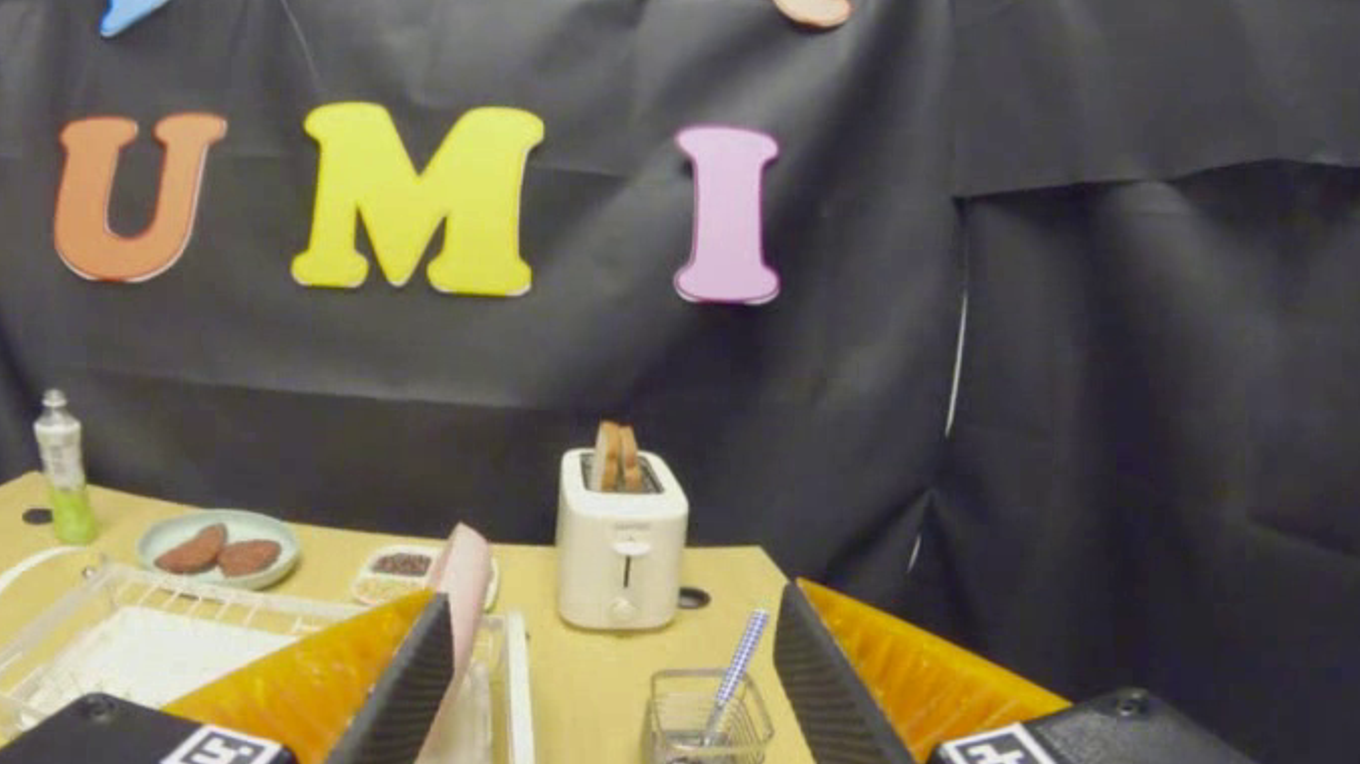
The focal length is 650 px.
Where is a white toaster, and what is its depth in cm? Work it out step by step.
Pixel: (624, 527)
Endpoints: (558, 538), (683, 542)
Size in pixels = sqrt((683 - 558)^2 + (542 - 538)^2) = 125 px
Physical size: about 12.2 cm
Depth = focal length * physical size / size in pixels = 650 * 12.2 / 125 = 63.4 cm
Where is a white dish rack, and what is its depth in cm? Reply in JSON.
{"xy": [141, 634], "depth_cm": 41.6}
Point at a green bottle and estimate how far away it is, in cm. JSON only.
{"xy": [69, 433], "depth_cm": 55.3}
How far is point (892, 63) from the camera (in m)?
0.992
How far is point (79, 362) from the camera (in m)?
0.768
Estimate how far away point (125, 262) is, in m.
0.776
